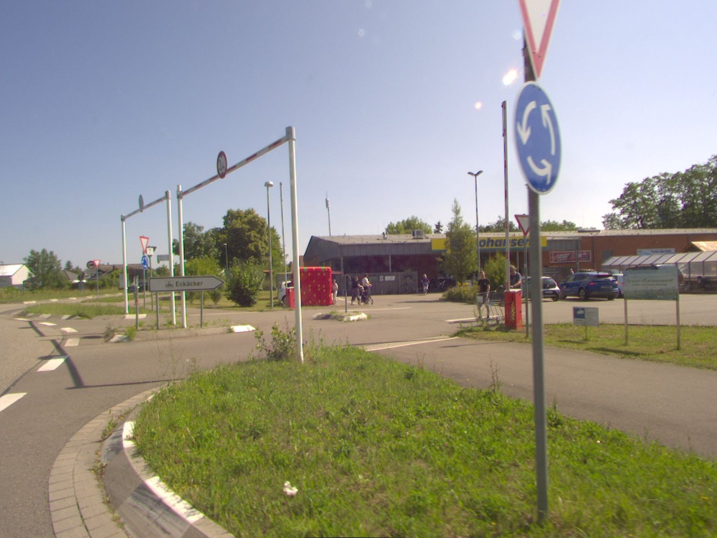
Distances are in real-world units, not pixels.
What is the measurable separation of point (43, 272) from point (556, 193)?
234 ft

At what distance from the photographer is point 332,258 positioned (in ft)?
148

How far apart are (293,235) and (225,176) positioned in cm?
339

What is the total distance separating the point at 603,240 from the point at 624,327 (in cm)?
4529

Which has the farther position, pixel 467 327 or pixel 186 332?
pixel 467 327

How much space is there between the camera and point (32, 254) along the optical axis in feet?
187

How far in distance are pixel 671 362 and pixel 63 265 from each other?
224 feet

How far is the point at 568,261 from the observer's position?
50451mm

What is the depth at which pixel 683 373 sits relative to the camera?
273 inches

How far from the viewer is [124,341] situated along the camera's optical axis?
10565mm

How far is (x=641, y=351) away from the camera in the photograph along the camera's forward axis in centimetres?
897

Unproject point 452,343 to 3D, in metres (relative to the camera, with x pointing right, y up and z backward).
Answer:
(2.18, -1.66, -10.23)

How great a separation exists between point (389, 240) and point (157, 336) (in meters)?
34.5

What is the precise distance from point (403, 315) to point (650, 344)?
854 centimetres

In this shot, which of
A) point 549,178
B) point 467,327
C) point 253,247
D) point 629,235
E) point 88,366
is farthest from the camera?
point 253,247

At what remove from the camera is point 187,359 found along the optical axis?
27.0ft

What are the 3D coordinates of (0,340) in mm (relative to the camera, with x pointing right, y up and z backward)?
(-8711, -1685, -10474)

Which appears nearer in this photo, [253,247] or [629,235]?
[629,235]

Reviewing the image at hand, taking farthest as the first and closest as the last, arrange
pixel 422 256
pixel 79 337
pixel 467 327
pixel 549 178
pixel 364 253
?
1. pixel 422 256
2. pixel 364 253
3. pixel 467 327
4. pixel 79 337
5. pixel 549 178

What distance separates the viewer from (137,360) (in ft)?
26.6

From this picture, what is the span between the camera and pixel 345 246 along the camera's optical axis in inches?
1565

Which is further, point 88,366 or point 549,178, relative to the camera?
point 88,366

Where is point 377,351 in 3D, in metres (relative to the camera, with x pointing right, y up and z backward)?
(0.38, -1.59, -8.79)
